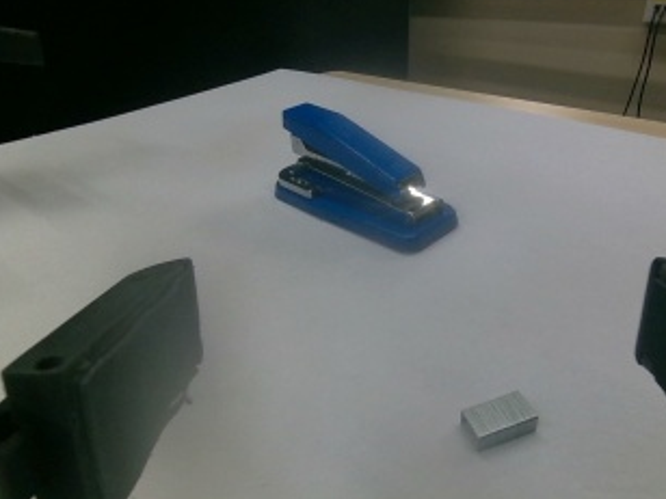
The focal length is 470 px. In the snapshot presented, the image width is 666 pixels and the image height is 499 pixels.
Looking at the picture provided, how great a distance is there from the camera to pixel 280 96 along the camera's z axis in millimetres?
586

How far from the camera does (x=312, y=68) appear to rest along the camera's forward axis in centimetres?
116.6

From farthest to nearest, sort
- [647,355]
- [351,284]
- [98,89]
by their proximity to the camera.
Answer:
1. [98,89]
2. [351,284]
3. [647,355]

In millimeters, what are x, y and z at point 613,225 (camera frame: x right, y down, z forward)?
(167, -14, 265)

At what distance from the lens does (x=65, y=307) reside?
0.263 metres

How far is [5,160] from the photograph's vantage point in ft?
1.560

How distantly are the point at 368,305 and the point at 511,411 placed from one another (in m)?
0.087

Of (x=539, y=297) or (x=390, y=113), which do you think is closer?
(x=539, y=297)

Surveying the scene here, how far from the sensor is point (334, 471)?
0.162 m

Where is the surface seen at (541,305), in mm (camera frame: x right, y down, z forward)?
(100, 27, 216)

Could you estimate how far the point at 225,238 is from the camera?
306mm

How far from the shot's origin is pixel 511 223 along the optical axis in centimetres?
28.0

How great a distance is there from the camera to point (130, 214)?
349mm

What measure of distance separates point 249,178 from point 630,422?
0.304 metres

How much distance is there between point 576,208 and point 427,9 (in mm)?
1514

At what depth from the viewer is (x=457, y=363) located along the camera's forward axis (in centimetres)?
19.3

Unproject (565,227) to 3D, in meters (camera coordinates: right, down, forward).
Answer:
(0.139, -0.013, 0.269)

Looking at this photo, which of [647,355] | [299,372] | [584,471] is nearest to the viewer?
[647,355]

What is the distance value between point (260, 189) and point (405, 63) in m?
1.228

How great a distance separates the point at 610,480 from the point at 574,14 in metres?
1.494

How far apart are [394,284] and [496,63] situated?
148.8cm

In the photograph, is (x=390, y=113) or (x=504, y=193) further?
(x=390, y=113)

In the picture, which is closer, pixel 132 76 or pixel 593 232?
pixel 593 232
